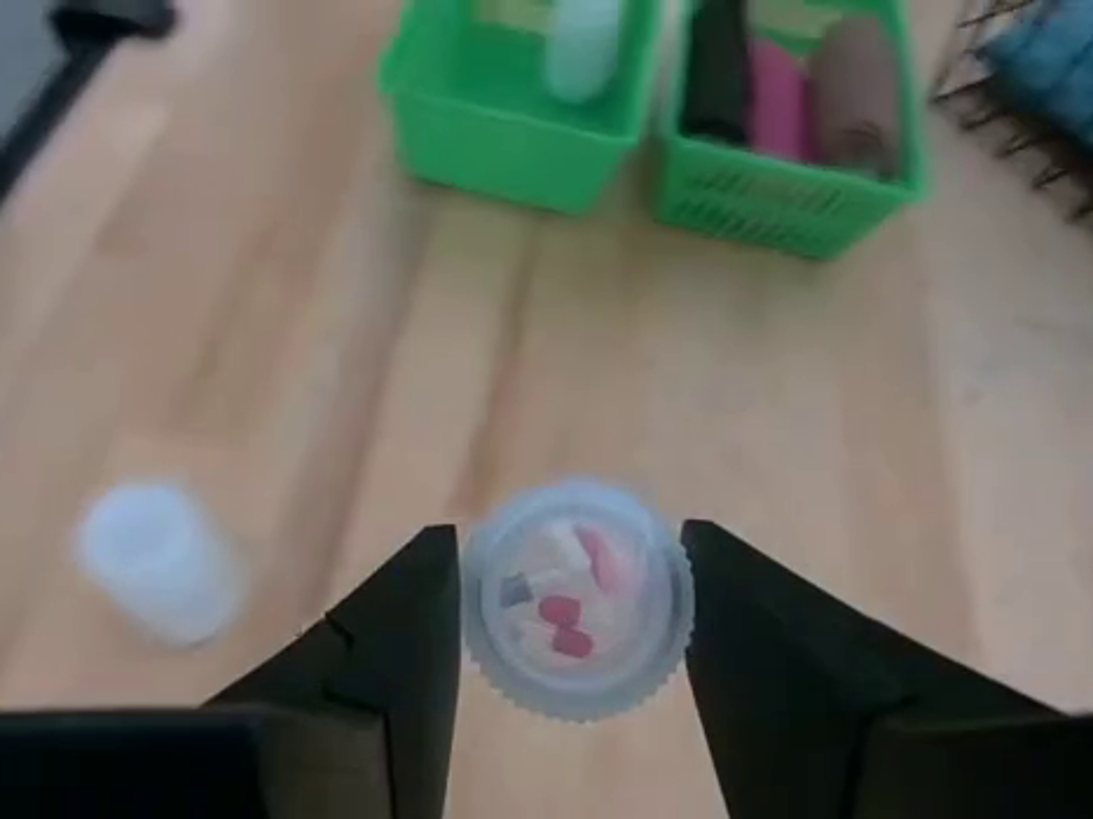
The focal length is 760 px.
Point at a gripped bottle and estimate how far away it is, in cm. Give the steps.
Position in the image: (574, 593)
Edges: (578, 480), (578, 719)
Size in pixels = 719 - 480 = 239 px
Physical size ≈ 2.8 cm
Distance from the camera = focal length × physical size / size in pixels = 760 × 2.8 / 239 = 8.9 cm
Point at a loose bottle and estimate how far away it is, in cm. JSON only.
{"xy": [162, 558], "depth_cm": 19.4}
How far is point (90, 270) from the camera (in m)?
0.306
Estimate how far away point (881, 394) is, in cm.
32.1
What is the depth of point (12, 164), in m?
0.329
